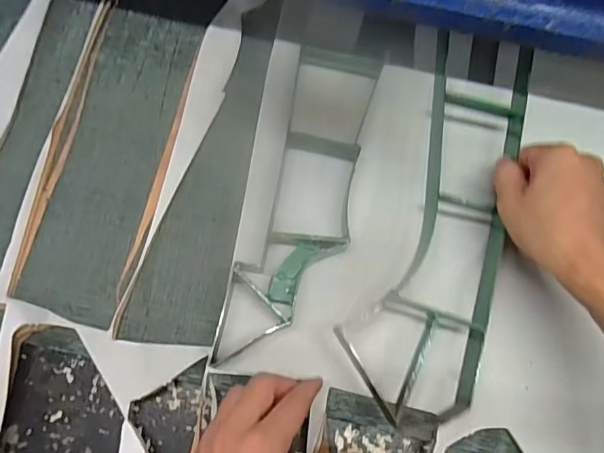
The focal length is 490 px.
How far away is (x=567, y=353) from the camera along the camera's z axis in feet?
1.411

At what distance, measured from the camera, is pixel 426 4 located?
39.5 centimetres

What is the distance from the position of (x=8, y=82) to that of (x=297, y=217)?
325 mm

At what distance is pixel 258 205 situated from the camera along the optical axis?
46.4cm

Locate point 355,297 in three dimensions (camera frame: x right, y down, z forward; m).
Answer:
(0.048, 0.064, 0.445)

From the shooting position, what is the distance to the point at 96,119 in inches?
19.33

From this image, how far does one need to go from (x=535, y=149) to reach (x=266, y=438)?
0.995ft

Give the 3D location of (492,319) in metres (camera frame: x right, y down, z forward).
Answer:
(0.170, 0.083, 0.439)

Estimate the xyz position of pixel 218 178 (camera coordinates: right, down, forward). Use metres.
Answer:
(-0.081, -0.046, 0.473)

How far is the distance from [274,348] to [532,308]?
0.766ft

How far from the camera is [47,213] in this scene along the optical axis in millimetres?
462

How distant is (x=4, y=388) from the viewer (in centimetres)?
41.9

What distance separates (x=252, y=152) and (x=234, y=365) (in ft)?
0.655

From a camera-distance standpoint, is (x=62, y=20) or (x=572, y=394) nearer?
(x=572, y=394)

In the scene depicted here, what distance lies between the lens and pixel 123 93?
497mm

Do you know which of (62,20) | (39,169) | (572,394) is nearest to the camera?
(572,394)

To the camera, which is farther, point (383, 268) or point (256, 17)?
point (256, 17)

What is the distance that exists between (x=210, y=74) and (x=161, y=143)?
89 millimetres

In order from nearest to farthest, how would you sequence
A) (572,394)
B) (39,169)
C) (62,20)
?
(572,394) < (39,169) < (62,20)

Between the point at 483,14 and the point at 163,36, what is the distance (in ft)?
1.042

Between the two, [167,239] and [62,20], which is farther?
[62,20]

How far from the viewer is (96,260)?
448 millimetres

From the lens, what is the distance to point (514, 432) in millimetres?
416
